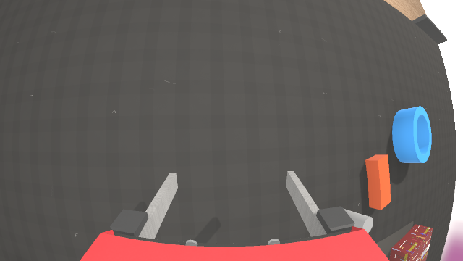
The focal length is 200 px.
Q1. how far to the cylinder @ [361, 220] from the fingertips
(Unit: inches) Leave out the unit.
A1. 6.9

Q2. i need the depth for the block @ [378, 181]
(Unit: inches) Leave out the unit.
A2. 9.4

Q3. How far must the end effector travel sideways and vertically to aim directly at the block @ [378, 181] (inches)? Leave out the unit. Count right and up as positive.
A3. +8.8, -2.2

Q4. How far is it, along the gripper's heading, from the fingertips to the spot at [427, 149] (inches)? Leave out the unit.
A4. 3.8

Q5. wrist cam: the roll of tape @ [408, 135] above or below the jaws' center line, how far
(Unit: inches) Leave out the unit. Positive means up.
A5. +0.3

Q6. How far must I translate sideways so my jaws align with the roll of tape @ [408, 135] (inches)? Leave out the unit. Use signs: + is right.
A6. +12.1

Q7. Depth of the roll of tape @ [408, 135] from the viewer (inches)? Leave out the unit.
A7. 9.9

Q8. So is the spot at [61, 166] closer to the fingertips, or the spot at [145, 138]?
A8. spot at [145, 138]

